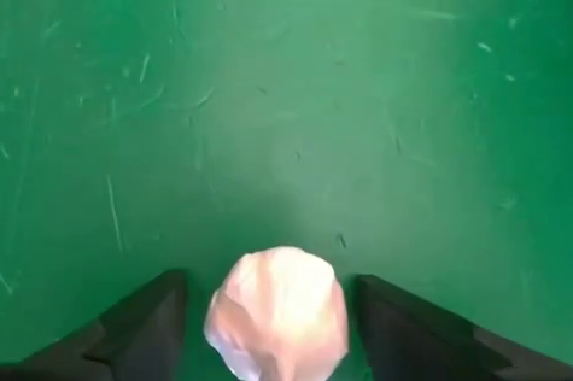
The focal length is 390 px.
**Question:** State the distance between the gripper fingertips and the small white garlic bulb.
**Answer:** 2.8 cm from the fingertips.

